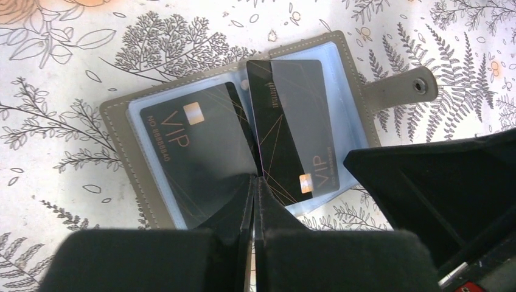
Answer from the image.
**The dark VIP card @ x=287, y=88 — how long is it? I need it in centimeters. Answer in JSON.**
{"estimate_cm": 8.3}

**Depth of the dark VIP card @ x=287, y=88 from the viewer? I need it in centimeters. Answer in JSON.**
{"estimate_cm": 15.5}

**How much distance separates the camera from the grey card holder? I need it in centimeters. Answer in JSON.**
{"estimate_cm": 17.6}

